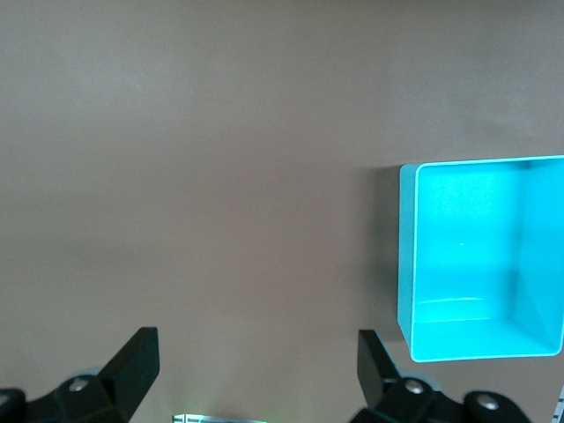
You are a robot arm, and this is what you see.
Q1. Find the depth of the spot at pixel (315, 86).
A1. Roughly 550 mm.

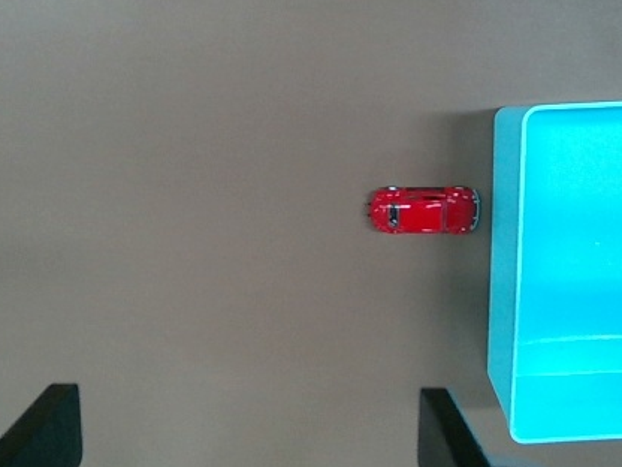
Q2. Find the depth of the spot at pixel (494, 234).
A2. Roughly 606 mm.

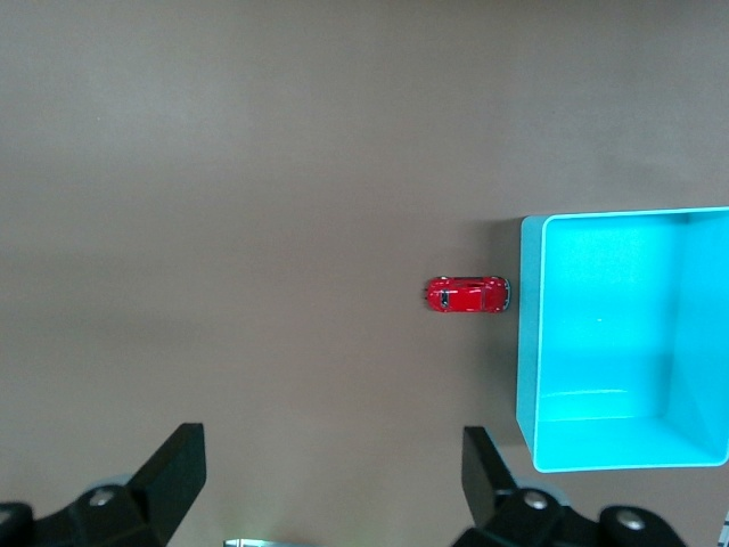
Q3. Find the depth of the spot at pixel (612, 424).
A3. Roughly 627 mm.

